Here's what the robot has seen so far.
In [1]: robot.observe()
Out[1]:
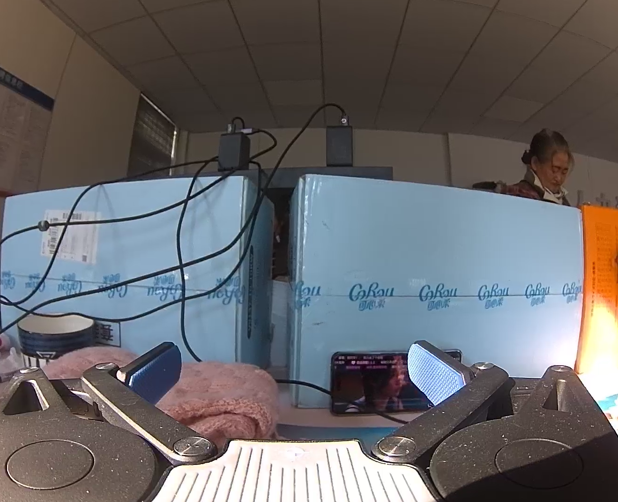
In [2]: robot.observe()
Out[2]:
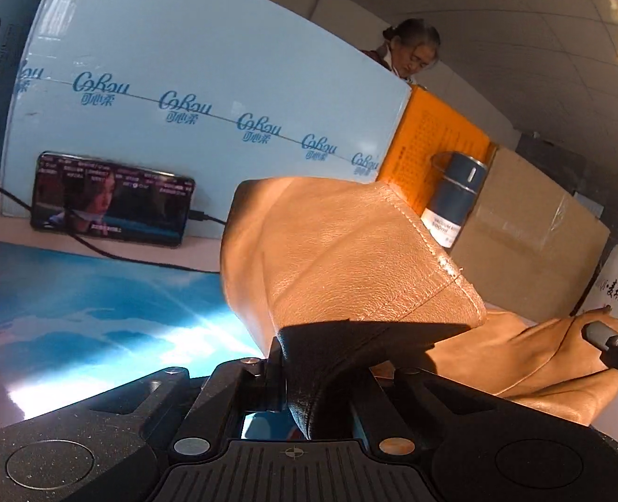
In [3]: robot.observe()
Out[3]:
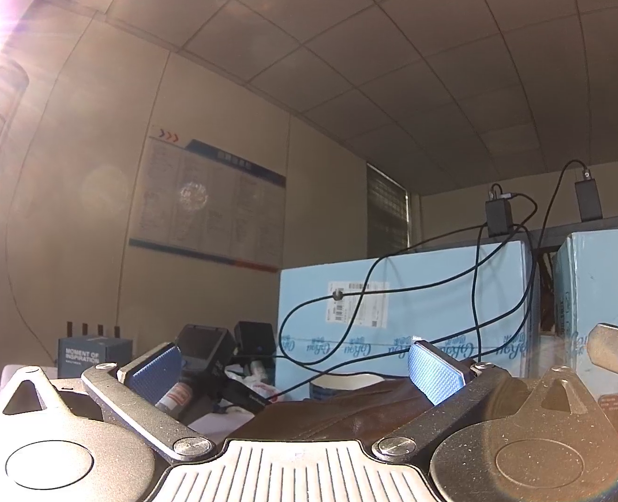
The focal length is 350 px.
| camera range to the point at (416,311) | 0.49 m |
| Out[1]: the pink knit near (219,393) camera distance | 0.21 m |
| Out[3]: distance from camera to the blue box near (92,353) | 0.54 m |
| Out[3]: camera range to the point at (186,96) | 2.10 m |
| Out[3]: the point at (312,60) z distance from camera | 2.21 m |
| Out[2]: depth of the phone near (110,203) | 0.29 m |
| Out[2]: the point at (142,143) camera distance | 0.30 m |
